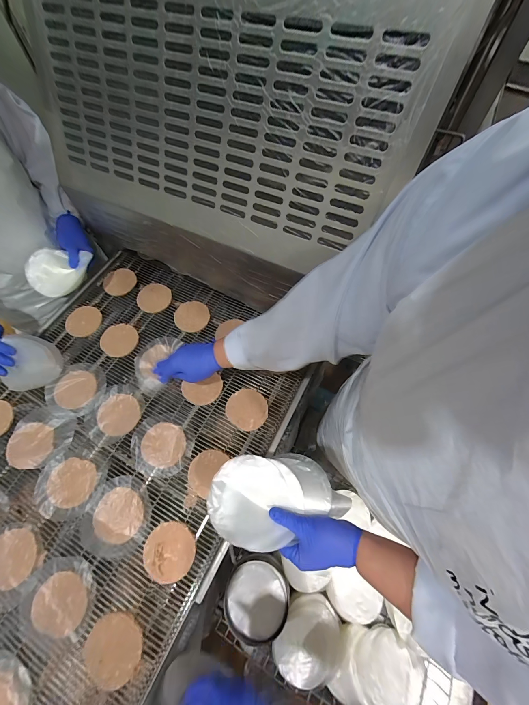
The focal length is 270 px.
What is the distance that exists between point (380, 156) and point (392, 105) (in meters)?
0.05

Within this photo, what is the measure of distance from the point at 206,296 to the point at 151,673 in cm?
67.5

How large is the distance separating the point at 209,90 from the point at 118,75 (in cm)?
17.8

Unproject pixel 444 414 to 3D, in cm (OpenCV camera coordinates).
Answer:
(12.4, 4.3, 18.3)

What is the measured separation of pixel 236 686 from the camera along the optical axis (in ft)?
1.24

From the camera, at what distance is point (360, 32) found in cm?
30.3

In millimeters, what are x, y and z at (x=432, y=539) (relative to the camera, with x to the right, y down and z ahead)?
(123, 137, 195)

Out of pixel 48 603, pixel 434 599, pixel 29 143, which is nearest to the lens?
pixel 434 599

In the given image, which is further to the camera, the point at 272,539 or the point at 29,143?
the point at 29,143

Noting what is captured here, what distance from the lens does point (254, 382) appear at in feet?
1.90

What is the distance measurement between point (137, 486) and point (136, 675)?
252 mm

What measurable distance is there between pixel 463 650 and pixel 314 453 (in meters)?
1.05

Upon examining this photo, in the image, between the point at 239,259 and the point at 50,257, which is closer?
the point at 239,259

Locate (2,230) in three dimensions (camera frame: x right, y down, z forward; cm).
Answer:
(-56.9, -26.5, 57.7)

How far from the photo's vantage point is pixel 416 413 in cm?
20.4

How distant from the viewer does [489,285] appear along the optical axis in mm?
163

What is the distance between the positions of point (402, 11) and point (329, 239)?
0.23 meters

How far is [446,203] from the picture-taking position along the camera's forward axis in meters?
0.18

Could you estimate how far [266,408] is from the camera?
1.798 ft

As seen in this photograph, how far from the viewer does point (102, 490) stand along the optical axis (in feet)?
1.61

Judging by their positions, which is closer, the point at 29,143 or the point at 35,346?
the point at 35,346

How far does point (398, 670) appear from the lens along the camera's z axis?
596 millimetres

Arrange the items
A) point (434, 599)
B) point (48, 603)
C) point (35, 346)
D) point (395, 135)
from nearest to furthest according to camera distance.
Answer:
point (434, 599), point (395, 135), point (48, 603), point (35, 346)
